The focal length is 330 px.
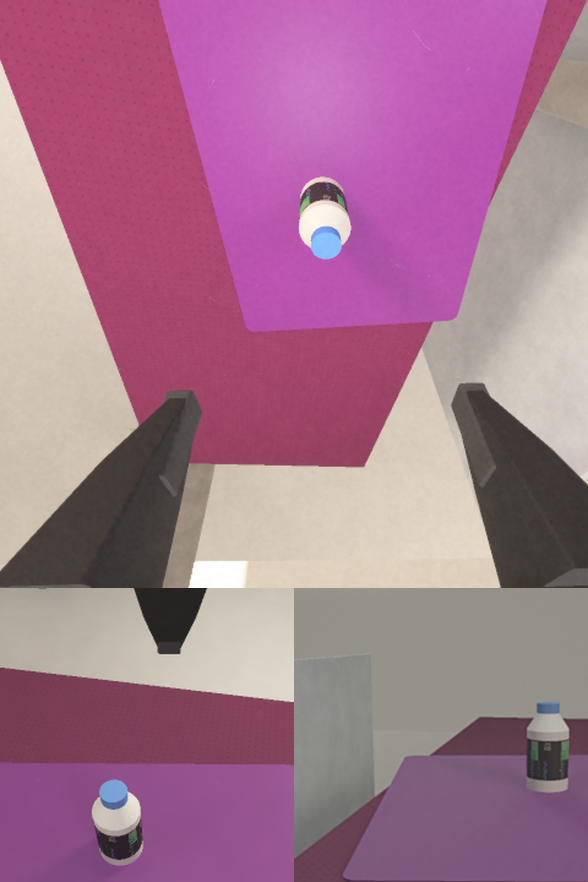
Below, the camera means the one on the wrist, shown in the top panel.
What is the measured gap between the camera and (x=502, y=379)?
76.1cm

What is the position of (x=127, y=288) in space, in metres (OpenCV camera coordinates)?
(-0.240, -0.008, 0.514)

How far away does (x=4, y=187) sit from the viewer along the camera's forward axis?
43.70 inches

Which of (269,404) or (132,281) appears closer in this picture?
(132,281)

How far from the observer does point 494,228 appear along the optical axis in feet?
2.778

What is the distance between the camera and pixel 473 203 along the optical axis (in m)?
0.401

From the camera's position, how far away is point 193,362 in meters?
0.615

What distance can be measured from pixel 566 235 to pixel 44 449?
2.744m

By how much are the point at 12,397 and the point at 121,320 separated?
175.4 centimetres

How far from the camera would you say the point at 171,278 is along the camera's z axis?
1.639ft

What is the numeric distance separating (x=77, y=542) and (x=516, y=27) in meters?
0.453

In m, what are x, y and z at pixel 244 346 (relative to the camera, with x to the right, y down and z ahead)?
(-0.083, 0.090, 0.585)

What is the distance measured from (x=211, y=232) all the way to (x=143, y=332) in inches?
9.19

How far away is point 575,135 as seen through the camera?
606 mm

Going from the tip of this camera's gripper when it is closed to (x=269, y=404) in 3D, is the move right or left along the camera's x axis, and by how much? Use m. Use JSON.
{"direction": "left", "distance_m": 0.061}

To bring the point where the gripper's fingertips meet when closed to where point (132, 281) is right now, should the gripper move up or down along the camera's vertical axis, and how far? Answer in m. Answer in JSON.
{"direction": "up", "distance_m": 0.057}

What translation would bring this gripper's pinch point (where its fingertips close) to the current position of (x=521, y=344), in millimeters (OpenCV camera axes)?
(509, 78, 587)

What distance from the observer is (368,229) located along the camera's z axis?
431 mm

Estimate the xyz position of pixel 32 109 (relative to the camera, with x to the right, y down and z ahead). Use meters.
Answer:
(-0.265, -0.189, 0.370)

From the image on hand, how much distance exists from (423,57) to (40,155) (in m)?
0.420

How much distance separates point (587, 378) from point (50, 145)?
857mm

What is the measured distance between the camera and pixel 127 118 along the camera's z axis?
36.8cm
